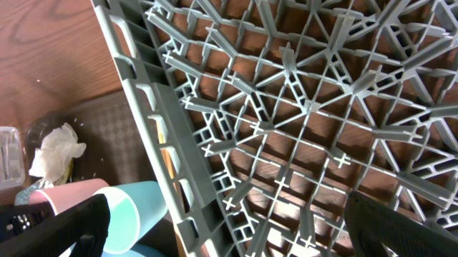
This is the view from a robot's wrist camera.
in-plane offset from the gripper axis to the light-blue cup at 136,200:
104 mm left; 116 mm down
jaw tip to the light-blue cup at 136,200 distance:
205 mm
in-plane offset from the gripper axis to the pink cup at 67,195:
211 mm left; 137 mm down
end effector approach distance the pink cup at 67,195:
166 mm
